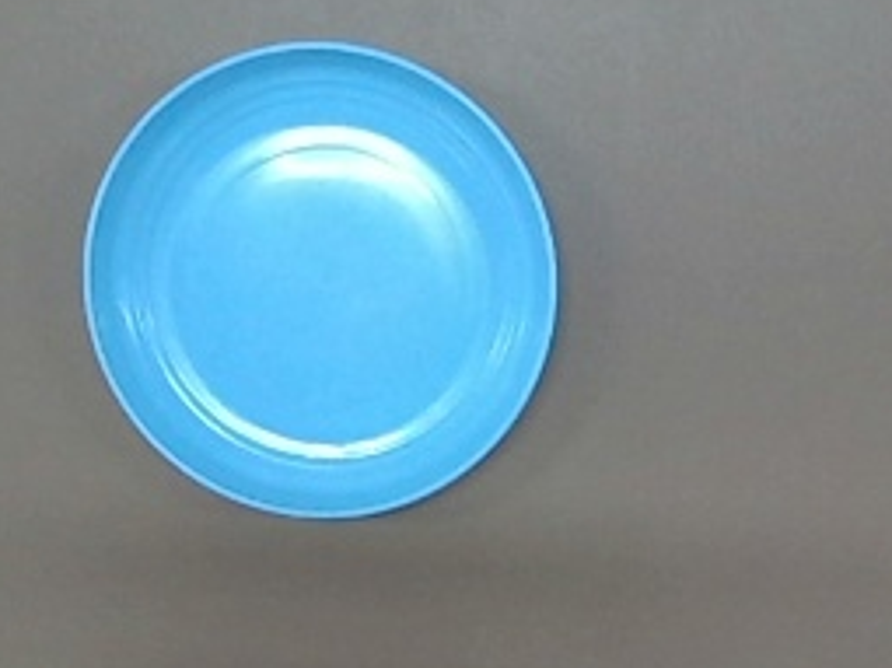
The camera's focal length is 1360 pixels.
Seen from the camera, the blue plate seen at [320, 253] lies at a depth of 583 mm.
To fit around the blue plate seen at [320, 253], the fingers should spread 197 mm.
